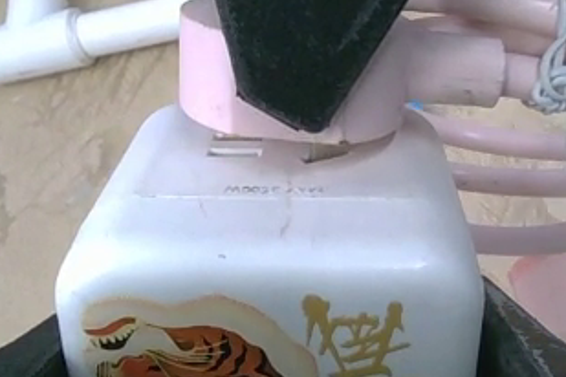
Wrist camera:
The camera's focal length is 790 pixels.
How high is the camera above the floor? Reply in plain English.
It's 0.347 m up.

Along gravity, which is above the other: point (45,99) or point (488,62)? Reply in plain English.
It's point (488,62).

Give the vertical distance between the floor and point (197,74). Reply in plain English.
It's 0.256 m up.

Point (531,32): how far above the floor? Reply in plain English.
It's 0.236 m up.

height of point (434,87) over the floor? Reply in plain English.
Its height is 0.239 m.

